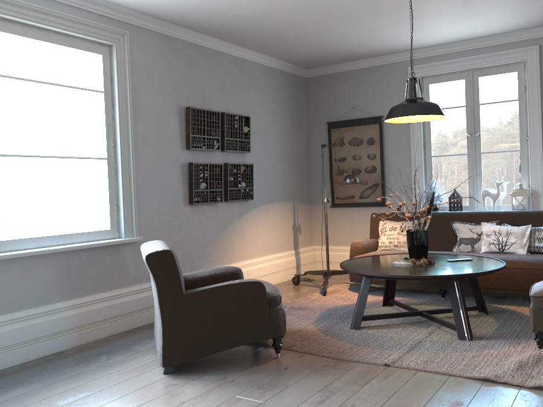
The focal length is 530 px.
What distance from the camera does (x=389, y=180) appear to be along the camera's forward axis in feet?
21.9

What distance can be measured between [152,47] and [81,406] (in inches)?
127

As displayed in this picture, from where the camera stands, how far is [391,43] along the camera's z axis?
19.8 feet

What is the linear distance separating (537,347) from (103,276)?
3275 millimetres

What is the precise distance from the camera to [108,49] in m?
4.56

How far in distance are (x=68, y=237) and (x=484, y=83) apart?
4.71 metres

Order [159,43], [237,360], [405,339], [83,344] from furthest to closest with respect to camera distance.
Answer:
[159,43] > [83,344] > [405,339] > [237,360]

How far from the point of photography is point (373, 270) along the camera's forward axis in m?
4.08

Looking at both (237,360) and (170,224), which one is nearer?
(237,360)

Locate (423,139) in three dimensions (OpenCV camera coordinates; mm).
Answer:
(1839, -778, 6452)

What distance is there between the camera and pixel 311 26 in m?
5.26

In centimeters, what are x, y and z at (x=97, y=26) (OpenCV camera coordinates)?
(-142, -144, 436)

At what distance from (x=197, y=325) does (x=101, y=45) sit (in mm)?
2565

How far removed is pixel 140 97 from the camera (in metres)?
4.77

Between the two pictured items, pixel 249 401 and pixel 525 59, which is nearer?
pixel 249 401

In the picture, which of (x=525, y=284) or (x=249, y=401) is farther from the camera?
(x=525, y=284)

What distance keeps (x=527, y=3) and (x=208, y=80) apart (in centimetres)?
313

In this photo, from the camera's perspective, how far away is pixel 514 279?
4672mm

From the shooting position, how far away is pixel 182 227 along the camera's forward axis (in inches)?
204

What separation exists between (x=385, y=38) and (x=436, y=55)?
86 cm

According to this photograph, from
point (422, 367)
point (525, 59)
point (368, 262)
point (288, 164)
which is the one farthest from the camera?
point (288, 164)

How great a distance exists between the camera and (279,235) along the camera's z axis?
6.62 m

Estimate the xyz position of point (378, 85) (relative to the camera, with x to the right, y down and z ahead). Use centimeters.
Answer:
(134, -148, 670)
